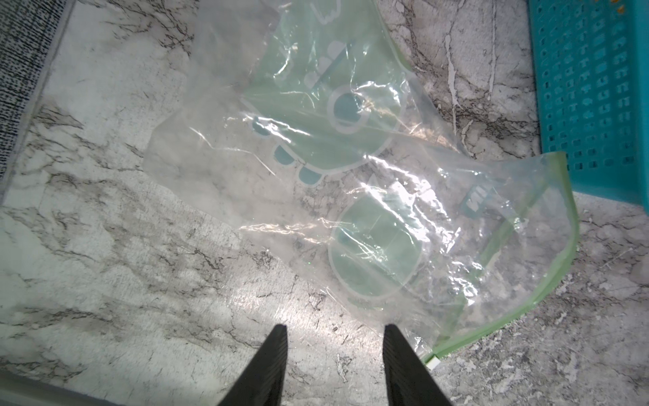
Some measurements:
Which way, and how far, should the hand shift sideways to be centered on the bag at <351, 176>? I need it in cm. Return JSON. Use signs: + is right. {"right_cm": 2.2}
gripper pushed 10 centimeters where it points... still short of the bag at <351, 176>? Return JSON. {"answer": true}
